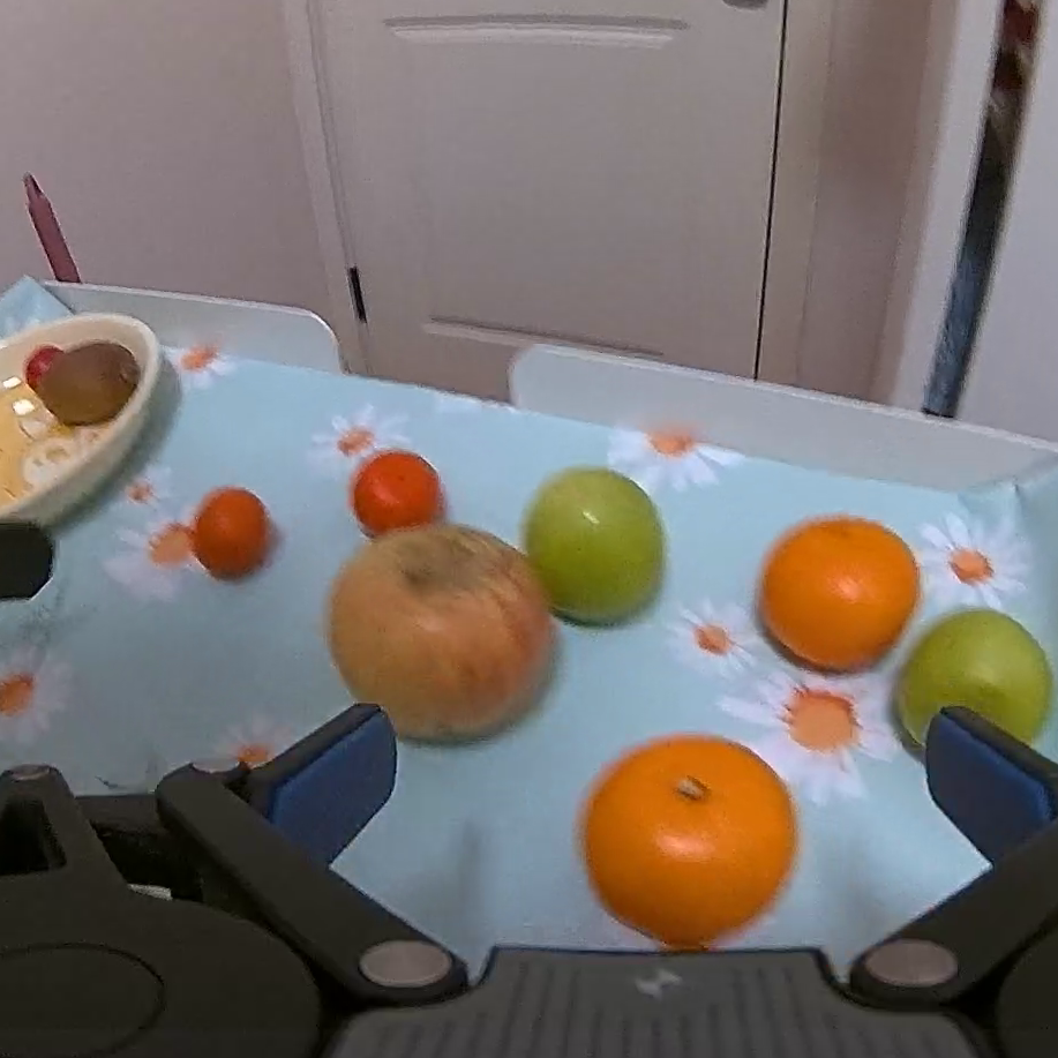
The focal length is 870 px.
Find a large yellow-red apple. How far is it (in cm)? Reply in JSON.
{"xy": [442, 628], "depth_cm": 24.8}
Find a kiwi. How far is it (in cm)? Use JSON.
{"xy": [90, 379], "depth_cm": 39.6}
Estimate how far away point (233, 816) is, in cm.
7.7
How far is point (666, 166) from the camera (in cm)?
122.0
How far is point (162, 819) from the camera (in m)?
0.078
